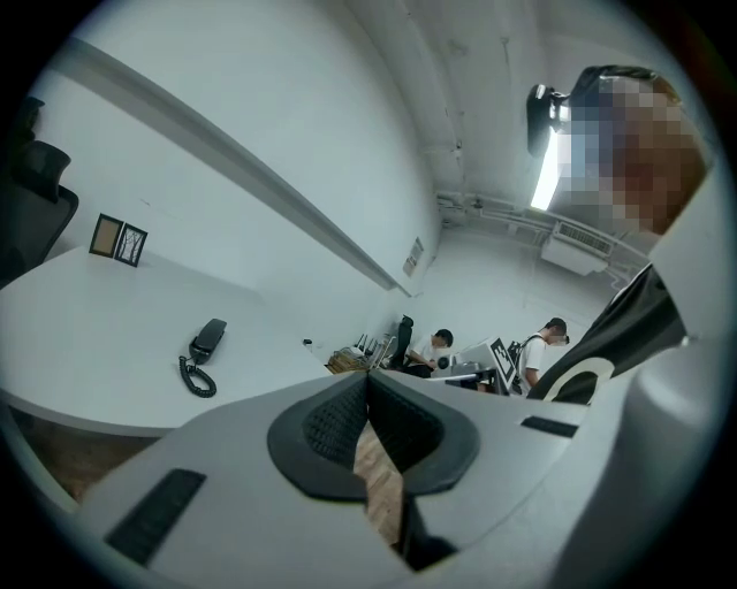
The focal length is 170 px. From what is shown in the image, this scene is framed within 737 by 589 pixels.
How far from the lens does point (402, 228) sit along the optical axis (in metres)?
1.843

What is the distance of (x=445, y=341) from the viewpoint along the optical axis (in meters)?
2.072

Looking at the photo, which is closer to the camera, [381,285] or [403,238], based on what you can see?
[403,238]

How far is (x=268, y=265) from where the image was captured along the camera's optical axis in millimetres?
1042

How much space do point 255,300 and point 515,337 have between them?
3027 mm

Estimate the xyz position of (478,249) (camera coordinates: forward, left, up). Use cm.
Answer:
(255.1, -182.7, 72.8)

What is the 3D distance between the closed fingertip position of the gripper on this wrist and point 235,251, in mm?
1113

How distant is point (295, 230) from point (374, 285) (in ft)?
3.866

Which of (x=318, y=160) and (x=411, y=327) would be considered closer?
(x=318, y=160)

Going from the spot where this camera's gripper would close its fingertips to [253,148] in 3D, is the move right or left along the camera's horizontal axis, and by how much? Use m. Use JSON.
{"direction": "left", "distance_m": 0.559}

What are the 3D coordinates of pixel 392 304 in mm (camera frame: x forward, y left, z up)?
(2505, -348, -168)

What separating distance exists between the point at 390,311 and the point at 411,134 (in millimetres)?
2237

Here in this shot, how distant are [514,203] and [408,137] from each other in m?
1.562

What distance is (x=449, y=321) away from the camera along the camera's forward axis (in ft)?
8.150

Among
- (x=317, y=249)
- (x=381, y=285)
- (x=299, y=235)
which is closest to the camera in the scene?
(x=299, y=235)

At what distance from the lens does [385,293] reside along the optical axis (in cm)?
232.0

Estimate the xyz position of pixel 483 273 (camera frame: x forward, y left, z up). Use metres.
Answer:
(2.436, -1.808, 0.310)

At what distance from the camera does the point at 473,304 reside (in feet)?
7.842

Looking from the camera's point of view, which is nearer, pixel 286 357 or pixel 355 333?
pixel 286 357

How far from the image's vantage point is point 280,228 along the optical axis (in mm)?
1009

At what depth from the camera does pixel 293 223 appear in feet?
3.473

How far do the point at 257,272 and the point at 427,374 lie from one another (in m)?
2.133

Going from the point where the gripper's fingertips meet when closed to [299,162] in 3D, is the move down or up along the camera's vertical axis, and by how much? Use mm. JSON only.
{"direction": "up", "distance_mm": 787}

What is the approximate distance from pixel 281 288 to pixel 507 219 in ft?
9.685

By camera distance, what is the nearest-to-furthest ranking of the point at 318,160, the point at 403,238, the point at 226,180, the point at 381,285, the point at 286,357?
the point at 286,357 → the point at 226,180 → the point at 318,160 → the point at 403,238 → the point at 381,285

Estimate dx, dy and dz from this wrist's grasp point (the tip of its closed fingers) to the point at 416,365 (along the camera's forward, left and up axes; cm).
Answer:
(203.3, -62.5, -90.4)

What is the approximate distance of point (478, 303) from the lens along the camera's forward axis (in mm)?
2366
